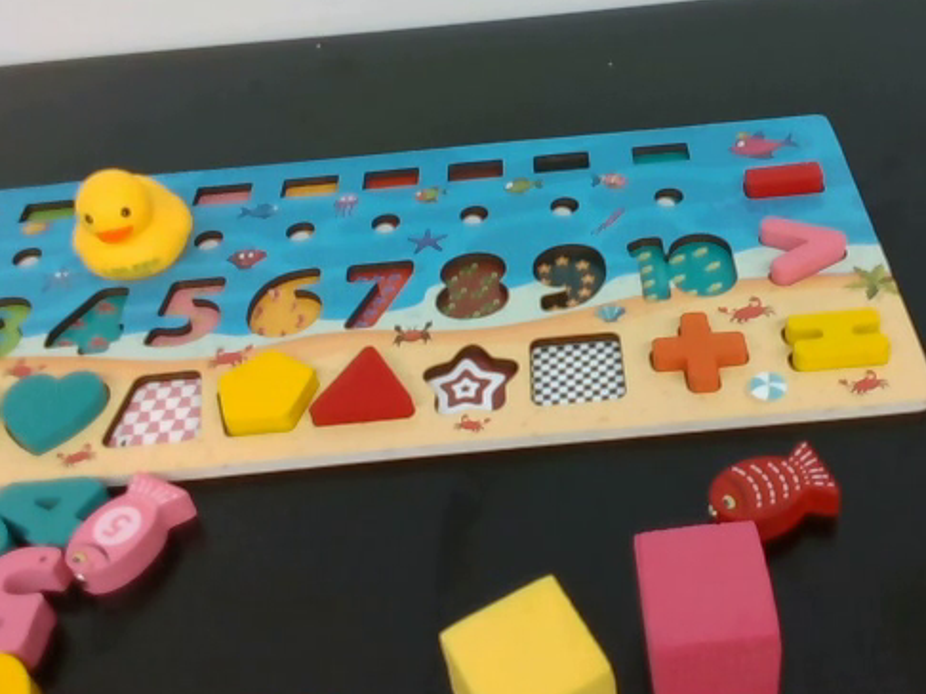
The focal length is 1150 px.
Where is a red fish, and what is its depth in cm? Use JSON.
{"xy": [772, 490], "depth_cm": 40.4}
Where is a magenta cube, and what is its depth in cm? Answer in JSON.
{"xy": [709, 614], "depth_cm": 33.7}
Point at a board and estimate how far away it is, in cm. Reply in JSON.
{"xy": [862, 378], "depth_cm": 44.8}
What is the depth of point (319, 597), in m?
0.393
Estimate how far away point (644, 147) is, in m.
0.567
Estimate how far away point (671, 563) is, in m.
0.350
